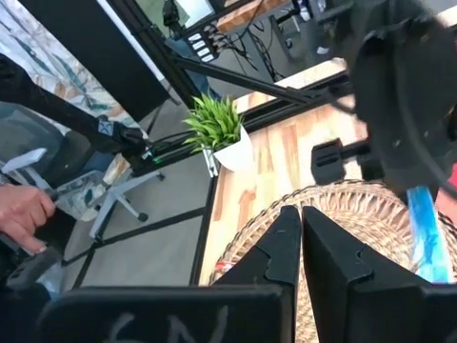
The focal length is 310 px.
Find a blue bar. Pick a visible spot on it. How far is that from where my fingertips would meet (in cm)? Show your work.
Where the fingertips would meet: pixel (305, 222), depth ~ 10.9 cm
Blue bar: pixel (431, 255), depth ~ 28.1 cm
Ahead = object depth - fingertip depth = 28.1 - 10.9 = 17.2 cm
Right of the fingertips ~ 13.2 cm
Down from the fingertips ~ 6.1 cm
Distance = sqrt(ahead**2 + right**2 + down**2) = sqrt(17.2**2 + 13.2**2 + 6.1**2) = 22.5 cm
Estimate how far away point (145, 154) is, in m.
0.81
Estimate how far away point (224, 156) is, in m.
0.62
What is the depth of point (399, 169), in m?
0.23
